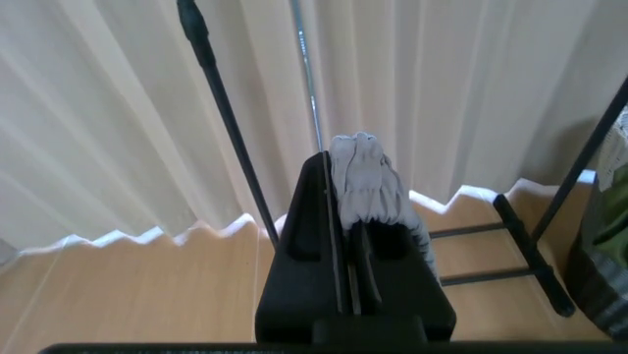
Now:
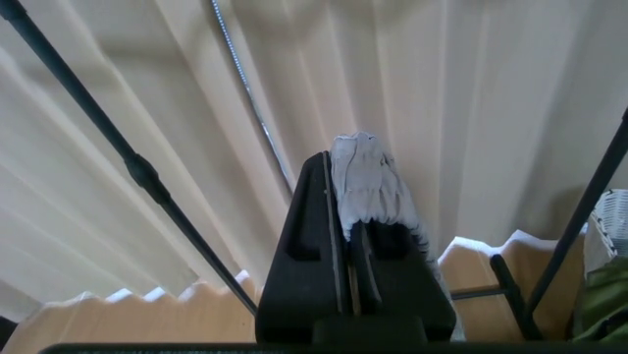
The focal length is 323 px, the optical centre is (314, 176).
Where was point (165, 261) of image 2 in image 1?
[165, 196]
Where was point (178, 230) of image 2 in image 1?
[187, 154]
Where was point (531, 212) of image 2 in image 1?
[538, 152]
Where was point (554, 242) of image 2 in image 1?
[555, 187]
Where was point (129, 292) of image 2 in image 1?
[121, 234]
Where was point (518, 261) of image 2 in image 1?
[521, 202]
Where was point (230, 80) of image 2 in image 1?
out of view
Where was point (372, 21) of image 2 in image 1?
out of view
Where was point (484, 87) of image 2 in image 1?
[518, 1]
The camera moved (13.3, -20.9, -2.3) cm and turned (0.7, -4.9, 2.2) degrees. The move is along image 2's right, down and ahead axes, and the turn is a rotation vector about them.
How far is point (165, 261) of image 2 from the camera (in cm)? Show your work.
Same point in image 1: (165, 196)
Lens distortion: small
With the camera's turn undone = (165, 196) rotated by (-0.7, 4.9, -2.2) degrees = (198, 204)
Disparity in y = 204 − 261 = -57 px
Pixels from centre = 204 − 176 = 28 px
Depth = (focal length × move down − pixels from centre × move ahead) ÷ disparity = (323 × (-20.9) − 28 × (-2.3)) ÷ (-57) = (-6750.7 − (-64.4)) ÷ (-57) = -6686.3 ÷ (-57) = 117.3 cm
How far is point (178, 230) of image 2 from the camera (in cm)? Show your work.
Same point in image 1: (187, 154)
Lens distortion: small
With the camera's turn undone = (187, 154) rotated by (-0.7, 4.9, -2.2) degrees = (217, 163)
Disparity in y = 163 − 230 = -67 px
Pixels from centre = 163 − 176 = -13 px
Depth = (focal length × move down − pixels from centre × move ahead) ÷ disparity = (323 × (-20.9) − (-13) × (-2.3)) ÷ (-67) = (-6750.7 − 29.9) ÷ (-67) = -6780.6 ÷ (-67) = 101.2 cm
